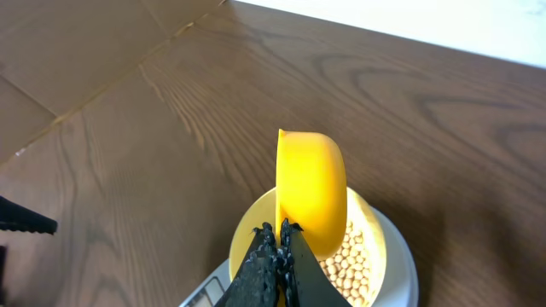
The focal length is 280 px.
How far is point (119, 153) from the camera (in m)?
0.54
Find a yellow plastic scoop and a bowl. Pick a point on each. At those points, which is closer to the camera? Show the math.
Yellow plastic scoop: pixel (311, 179), depth ≈ 11.3 cm
Bowl: pixel (260, 212), depth ≈ 24.6 cm
Depths: 11.3 < 24.6
Answer: yellow plastic scoop
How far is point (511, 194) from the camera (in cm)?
24.8
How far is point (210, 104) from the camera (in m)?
0.52
